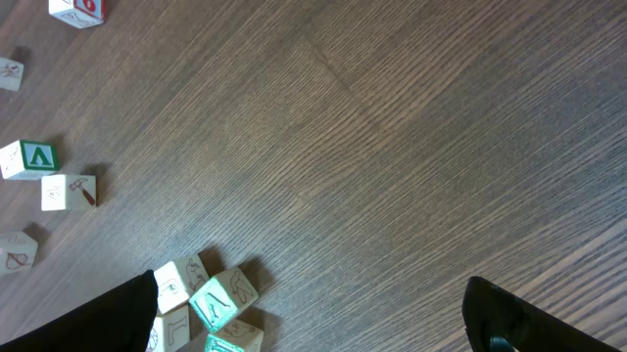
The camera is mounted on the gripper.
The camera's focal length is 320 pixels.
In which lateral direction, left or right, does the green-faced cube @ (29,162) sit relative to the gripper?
left
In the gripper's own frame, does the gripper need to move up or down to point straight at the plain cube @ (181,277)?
down
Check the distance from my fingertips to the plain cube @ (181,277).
~16.5 cm
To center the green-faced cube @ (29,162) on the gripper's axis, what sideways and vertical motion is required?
26.0 cm left, 3.8 cm down
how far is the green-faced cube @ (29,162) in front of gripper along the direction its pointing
~19.4 cm
